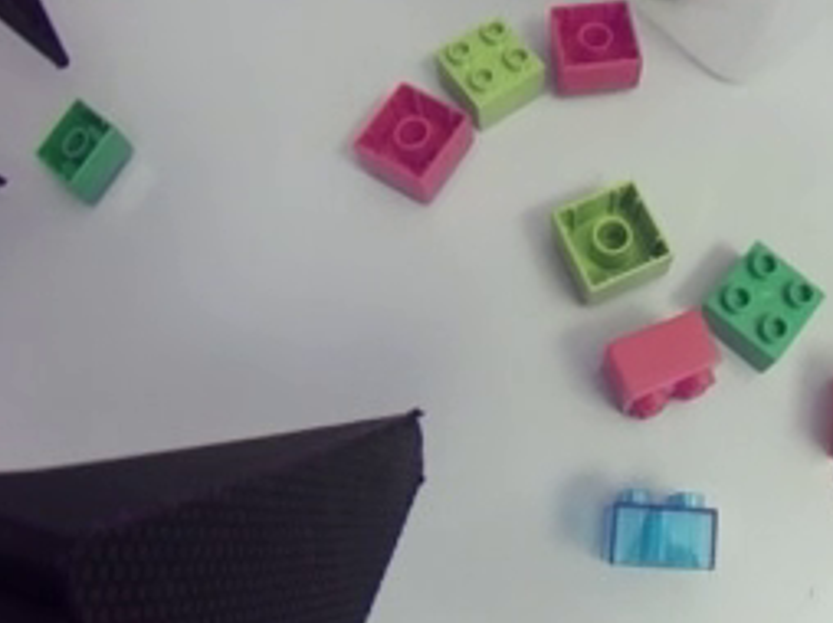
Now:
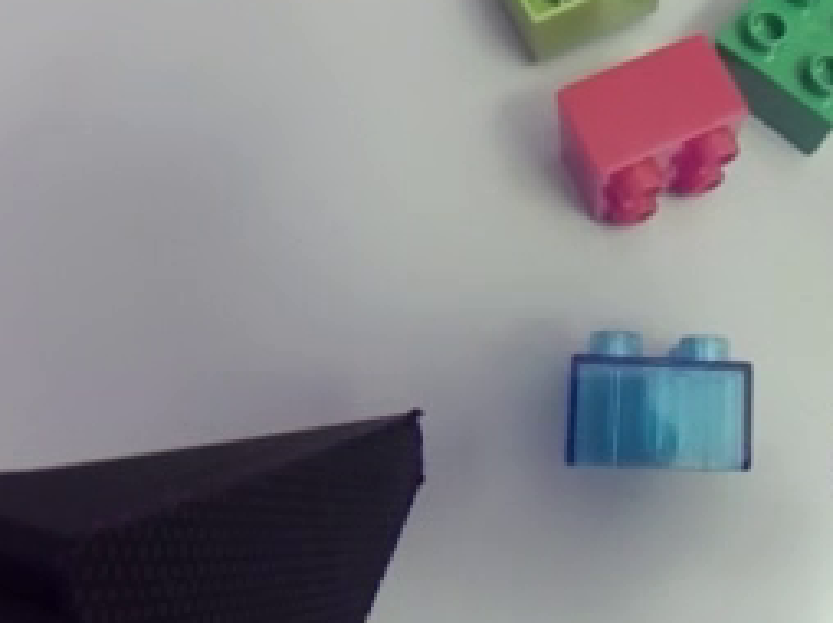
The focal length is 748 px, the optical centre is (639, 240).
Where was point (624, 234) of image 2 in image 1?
[642, 424]
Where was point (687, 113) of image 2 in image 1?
[685, 359]
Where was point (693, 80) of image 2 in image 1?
[690, 341]
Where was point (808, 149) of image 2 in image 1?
[761, 370]
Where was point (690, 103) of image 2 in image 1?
[687, 354]
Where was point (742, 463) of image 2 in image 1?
[709, 568]
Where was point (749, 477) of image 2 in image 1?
[715, 576]
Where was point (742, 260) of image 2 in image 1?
[714, 442]
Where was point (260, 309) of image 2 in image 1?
hidden
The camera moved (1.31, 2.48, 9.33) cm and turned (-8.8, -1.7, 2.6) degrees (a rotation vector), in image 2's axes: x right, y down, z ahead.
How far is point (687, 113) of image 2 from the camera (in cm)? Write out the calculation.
Same point in image 1: (685, 359)
Lens distortion: small
Corrected for the turn = (685, 359) rotated by (8.8, 1.7, -2.6) degrees = (709, 241)
Shift in y = 241 - 113 = 128 px
Pixels from centre = 241 - 240 = 1 px
Depth = (focal length · move down - pixels from centre · move ahead) / shift = (748 · 2.48 - 1 · 9.33) / 128 = (1855.04 - 9.33) / 128 = 1845.71 / 128 = 14.4 cm
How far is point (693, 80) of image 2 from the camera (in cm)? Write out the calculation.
Same point in image 1: (690, 341)
Lens distortion: small
Corrected for the turn = (690, 341) rotated by (8.8, 1.7, -2.6) degrees = (714, 223)
Shift in y = 223 - 80 = 143 px
Pixels from centre = 223 - 240 = -17 px
Depth = (focal length · move down - pixels from centre · move ahead) / shift = (748 · 2.48 - (-17) · 9.33) / 143 = (1855.04 - (-158.61)) / 143 = 2013.65 / 143 = 14.1 cm
